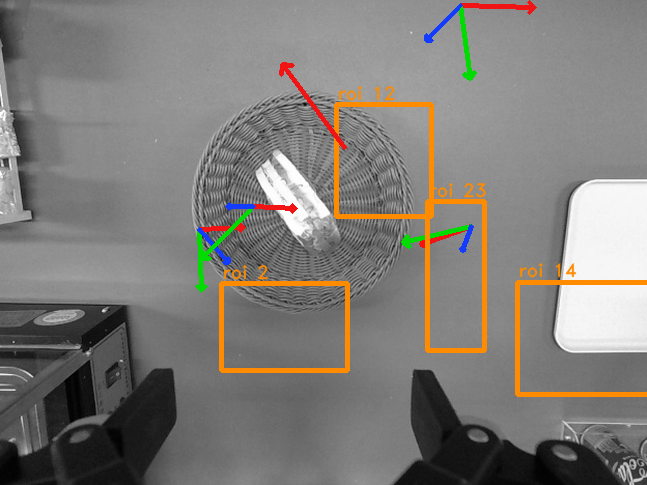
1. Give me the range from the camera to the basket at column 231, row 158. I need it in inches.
21.8
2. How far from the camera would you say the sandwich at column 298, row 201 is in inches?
18.8
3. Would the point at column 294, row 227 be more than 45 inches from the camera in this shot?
no
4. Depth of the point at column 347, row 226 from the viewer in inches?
22.7
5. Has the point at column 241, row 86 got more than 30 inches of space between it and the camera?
no
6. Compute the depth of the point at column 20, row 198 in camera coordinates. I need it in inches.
22.7
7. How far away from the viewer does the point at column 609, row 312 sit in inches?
24.0
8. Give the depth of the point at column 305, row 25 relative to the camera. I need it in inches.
21.3
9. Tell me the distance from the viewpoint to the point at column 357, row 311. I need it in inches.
24.3
